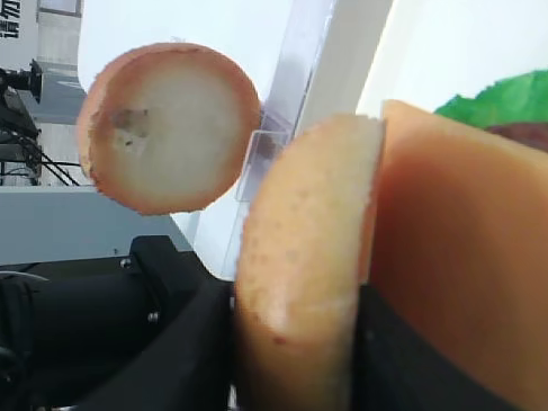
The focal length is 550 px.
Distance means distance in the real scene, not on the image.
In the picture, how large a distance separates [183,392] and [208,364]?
16 millimetres

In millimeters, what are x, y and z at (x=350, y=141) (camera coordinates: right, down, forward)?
(16, -13, 113)

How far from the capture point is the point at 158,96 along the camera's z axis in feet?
0.879

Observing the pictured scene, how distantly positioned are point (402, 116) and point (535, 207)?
44 mm

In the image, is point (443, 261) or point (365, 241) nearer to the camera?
point (365, 241)

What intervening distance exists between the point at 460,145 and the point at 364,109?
118 millimetres

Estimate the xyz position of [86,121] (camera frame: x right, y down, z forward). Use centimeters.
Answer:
(-8.7, -3.9, 26.0)

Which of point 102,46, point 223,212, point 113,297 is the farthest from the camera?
point 102,46

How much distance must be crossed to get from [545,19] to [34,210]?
2.551 feet

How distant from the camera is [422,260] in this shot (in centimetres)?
14.4

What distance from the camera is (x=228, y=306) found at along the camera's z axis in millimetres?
109

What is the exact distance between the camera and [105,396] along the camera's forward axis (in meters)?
0.076

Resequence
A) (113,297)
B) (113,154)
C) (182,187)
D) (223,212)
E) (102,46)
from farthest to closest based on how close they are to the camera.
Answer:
(102,46) → (113,297) → (223,212) → (182,187) → (113,154)

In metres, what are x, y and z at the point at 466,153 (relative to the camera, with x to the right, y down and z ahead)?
(0.048, -0.013, 0.135)

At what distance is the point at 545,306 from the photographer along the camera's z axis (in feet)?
0.400

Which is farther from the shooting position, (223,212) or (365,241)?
(223,212)

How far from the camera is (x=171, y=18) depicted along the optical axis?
0.419 meters

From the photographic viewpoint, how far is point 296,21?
0.257m

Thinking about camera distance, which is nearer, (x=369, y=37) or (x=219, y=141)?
(x=369, y=37)

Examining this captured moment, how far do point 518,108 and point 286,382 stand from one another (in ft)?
0.363

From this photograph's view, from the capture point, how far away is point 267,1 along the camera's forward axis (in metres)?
0.315

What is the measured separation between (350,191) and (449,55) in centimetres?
13.2

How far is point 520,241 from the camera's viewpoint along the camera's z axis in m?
0.126
